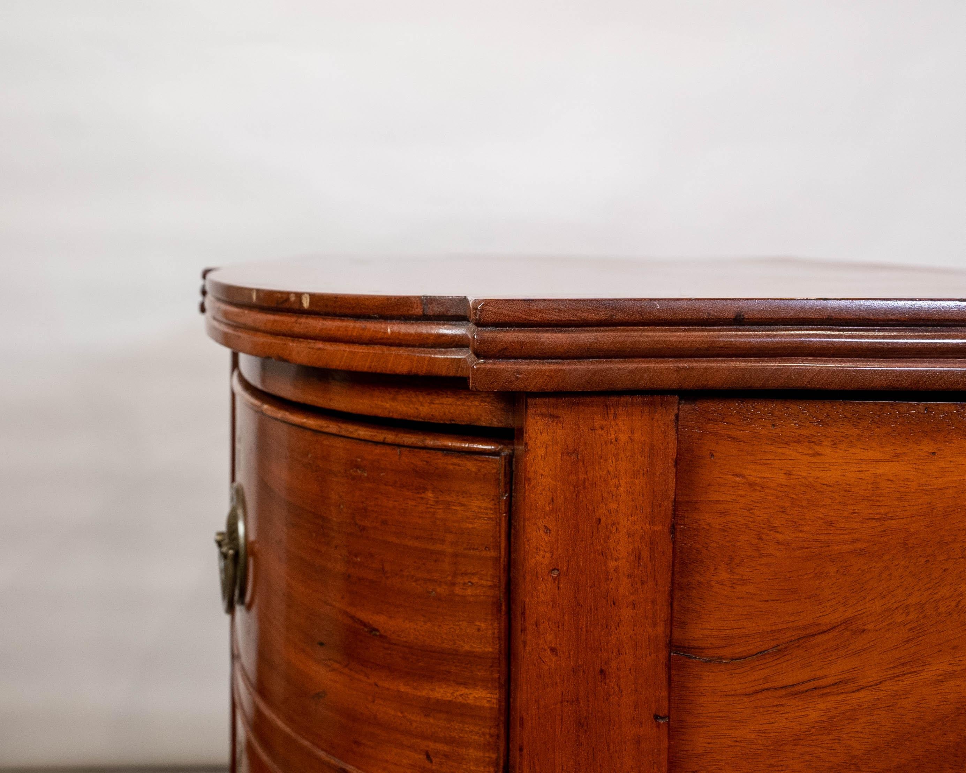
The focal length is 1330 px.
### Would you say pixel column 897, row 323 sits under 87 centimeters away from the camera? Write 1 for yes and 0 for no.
1

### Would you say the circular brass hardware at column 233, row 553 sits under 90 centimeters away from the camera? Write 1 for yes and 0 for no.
1

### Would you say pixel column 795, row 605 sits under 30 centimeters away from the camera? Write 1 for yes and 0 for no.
0

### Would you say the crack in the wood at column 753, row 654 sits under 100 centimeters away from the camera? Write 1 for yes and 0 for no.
1

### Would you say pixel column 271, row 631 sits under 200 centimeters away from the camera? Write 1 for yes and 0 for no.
1

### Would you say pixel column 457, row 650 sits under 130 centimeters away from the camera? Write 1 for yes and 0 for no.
1

